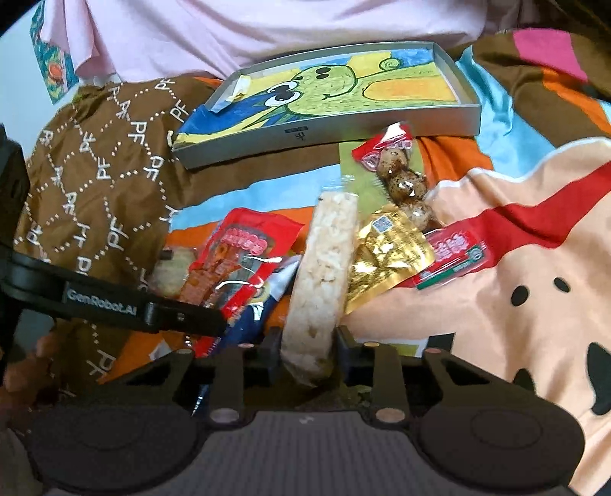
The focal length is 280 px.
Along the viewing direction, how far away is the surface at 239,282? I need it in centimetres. 19.0 cm
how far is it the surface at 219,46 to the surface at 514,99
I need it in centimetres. 46.0 cm
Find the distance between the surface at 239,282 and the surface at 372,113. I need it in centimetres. 17.8 cm
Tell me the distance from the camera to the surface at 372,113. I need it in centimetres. 21.6 cm
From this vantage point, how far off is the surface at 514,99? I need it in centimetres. 20.3 cm
